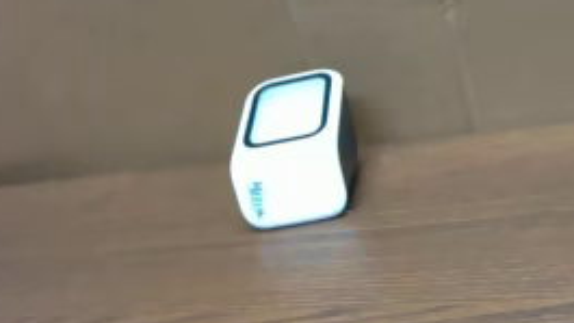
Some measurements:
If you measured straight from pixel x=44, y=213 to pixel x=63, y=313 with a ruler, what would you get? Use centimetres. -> 24cm
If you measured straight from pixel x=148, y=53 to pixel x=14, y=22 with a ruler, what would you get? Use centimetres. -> 16cm
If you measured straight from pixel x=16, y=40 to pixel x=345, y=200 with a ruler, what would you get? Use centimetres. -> 46cm
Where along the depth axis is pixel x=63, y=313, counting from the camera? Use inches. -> 23in
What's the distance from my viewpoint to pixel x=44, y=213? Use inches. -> 31in
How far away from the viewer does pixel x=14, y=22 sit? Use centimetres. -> 82cm
